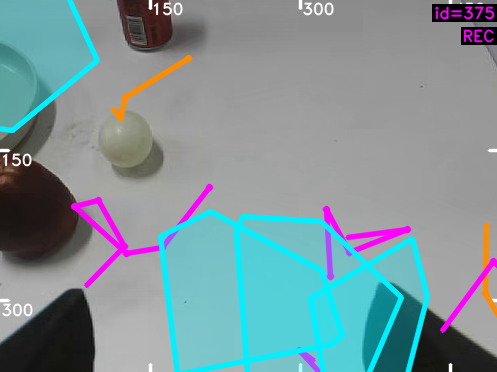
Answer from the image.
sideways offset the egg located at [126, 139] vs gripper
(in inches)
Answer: About 3.2 inches left, I think.
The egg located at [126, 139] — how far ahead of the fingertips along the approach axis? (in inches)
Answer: 12.0 inches more.
